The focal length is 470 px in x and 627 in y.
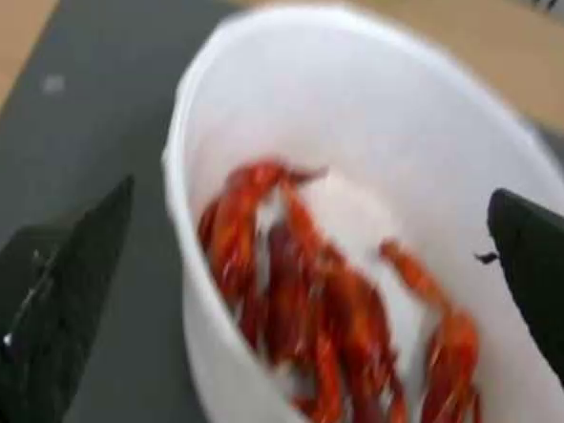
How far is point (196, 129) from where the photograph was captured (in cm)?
23.5

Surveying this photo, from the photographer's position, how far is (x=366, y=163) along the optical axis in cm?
32.5

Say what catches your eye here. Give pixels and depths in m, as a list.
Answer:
- white round bowl (428, 147): 0.315 m

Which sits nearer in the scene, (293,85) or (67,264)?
(67,264)

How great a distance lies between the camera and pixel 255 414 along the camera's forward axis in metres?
0.185

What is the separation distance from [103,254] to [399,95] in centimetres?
24.6

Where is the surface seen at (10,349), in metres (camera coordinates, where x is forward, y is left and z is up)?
(0.075, 0.045, -0.017)

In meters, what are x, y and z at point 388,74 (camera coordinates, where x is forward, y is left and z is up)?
(0.312, -0.072, 0.069)

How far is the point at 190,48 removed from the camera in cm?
40.4

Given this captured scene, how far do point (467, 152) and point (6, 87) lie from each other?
31.8 centimetres

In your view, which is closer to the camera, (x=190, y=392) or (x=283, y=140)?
(x=190, y=392)

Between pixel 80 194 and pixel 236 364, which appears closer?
pixel 236 364

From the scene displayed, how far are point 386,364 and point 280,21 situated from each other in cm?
16.2

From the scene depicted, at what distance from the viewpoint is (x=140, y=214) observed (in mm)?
298

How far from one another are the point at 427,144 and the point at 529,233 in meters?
0.214

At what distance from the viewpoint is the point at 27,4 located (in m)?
0.369

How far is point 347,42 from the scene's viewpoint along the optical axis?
0.305 m

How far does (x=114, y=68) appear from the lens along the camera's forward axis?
36.0 cm
